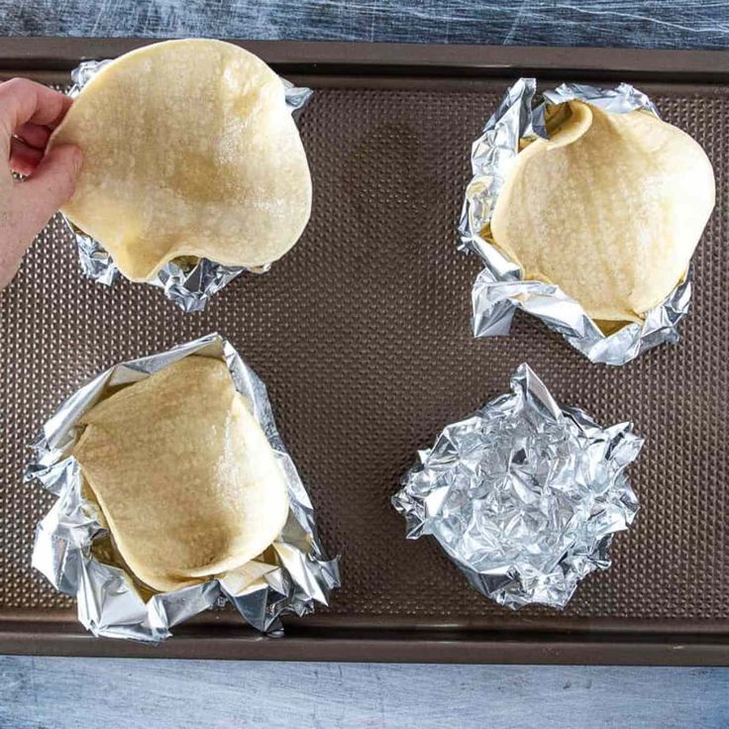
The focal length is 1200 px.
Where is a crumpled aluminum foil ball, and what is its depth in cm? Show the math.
Pixel: (523, 495)
Edge pixels: (406, 521), (636, 456)
Span in pixels = √((636 - 406)² + (521 - 456)²) = 239 px
Actual span ≈ 13.5 cm
Depth = focal length × actual span / span in pixels = 1200 × 13.5 / 239 = 67.8 cm
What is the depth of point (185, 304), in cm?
67.8
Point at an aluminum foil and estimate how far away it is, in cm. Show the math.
Pixel: (117, 586)
Edge pixels: (28, 468), (328, 595)
Span in pixels = √((328 - 28)² + (595 - 468)²) = 326 px
Actual span ≈ 18.0 cm
Depth = focal length × actual span / span in pixels = 1200 × 18.0 / 326 = 66.3 cm
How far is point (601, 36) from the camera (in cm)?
71.9
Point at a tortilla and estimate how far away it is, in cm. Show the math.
Pixel: (187, 158)
Edge pixels: (68, 113), (310, 206)
Span in pixels = √((310 - 68)² + (206 - 113)²) = 259 px
Actual span ≈ 14.0 cm
Depth = focal length × actual span / span in pixels = 1200 × 14.0 / 259 = 64.9 cm
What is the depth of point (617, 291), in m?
0.68
